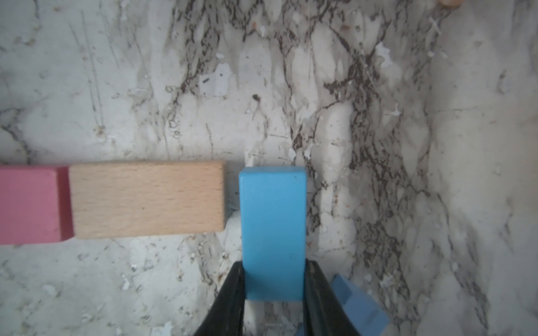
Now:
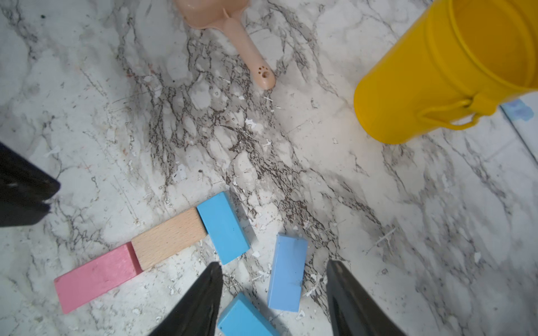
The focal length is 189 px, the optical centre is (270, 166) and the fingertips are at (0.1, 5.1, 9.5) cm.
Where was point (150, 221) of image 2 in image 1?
[127, 145]
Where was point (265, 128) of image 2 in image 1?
[402, 81]
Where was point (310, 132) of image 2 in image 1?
[470, 132]
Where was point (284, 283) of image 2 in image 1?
out of view
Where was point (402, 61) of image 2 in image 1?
out of view
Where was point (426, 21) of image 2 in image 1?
out of view
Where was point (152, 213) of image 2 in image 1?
[136, 131]
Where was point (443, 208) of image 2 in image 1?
out of view
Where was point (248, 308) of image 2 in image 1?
out of view
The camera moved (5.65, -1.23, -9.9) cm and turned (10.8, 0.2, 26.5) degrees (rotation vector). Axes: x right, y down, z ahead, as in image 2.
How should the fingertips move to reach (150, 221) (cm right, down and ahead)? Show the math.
Same point in image 1: (127, 145)
Lens distortion: small, but non-square pixels can throw off triangulation
Depth by eye ≈ 18.6 cm
Right of the camera ≈ -11.8 cm
Down from the camera ≈ 5.1 cm
Offset = (right, down, depth) - fingertips = (-11.8, 5.1, 18.6) - (0.1, 5.1, 9.5) = (-11.9, 0.0, 9.1) cm
Between the fingers? no
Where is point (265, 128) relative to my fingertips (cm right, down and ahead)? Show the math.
Same point in image 1: (402, 81)
Lens distortion: small
Without the rotation = (402, 81) rotated by (-10.8, -0.2, -26.5) degrees = (350, 76)
Parallax in x = 350 - 265 = 85 px
Pixels from centre = 350 - 270 = 80 px
Depth = (focal length × move right - pixels from centre × move ahead) / parallax = (189 × 5.65 - 80 × (-9.9)) / 85 = (1067.85 - (-792)) / 85 = 1859.85 / 85 = 21.9 cm
Right of the camera ≈ -0.6 cm
Down from the camera ≈ -4.1 cm
Offset = (right, down, depth) - fingertips = (-0.6, -4.1, 21.9) - (0.1, 5.1, 9.5) = (-0.7, -9.2, 12.4) cm
Between the fingers? no
